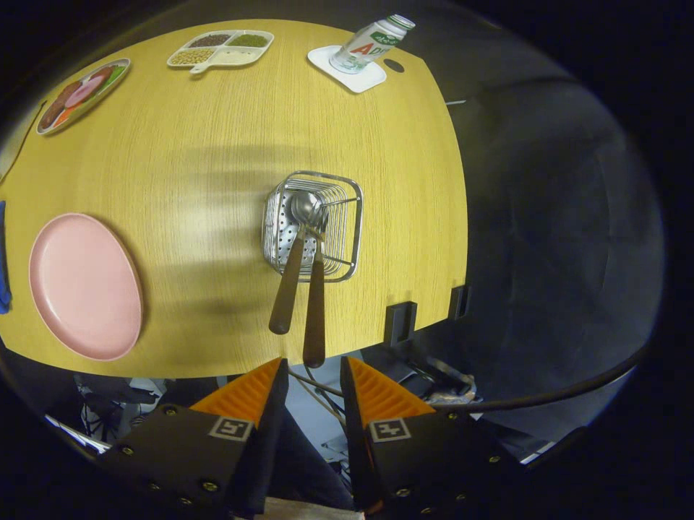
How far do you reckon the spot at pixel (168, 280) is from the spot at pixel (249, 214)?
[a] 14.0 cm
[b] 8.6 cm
a
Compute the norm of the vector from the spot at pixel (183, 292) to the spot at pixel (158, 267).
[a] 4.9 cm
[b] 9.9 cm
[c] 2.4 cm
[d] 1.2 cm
a
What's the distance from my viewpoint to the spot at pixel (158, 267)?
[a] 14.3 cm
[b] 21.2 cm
b
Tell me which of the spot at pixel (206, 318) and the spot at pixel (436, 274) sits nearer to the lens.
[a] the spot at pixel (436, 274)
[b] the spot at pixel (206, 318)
b
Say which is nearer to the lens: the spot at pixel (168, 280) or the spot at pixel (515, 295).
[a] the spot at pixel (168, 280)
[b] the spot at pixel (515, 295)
a
